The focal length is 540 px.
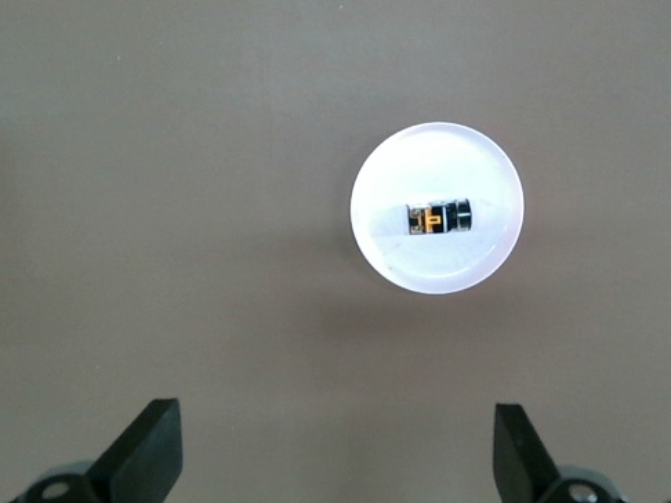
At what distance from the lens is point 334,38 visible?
550 mm

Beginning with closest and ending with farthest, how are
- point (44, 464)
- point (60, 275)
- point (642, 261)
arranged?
point (642, 261), point (60, 275), point (44, 464)

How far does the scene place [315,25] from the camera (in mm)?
548

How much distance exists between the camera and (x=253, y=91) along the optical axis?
568mm

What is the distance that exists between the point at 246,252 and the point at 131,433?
473 millimetres

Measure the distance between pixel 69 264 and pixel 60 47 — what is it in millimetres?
235

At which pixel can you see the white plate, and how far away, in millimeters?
(436, 263), 590 millimeters

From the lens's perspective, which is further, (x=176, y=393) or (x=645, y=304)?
(x=176, y=393)

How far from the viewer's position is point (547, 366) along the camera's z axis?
60.7 cm

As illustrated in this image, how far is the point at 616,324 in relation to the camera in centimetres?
59.1

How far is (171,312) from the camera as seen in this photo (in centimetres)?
62.6

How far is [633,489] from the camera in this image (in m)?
0.63

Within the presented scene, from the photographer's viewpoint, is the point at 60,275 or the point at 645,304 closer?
the point at 645,304

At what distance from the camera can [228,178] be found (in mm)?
590

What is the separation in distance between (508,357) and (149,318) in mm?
413

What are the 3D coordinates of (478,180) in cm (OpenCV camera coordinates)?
(15.6, -7.8, 56.8)

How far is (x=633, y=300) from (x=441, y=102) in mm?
313

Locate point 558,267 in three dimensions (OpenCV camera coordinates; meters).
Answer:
(0.251, 0.018, 0.583)
